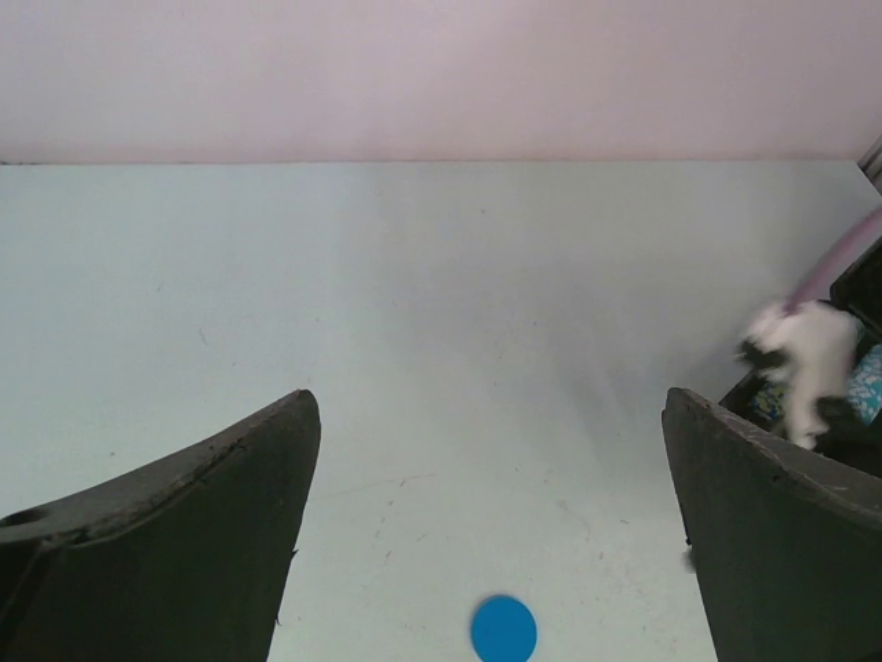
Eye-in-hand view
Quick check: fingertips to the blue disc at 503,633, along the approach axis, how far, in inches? 1.1 in
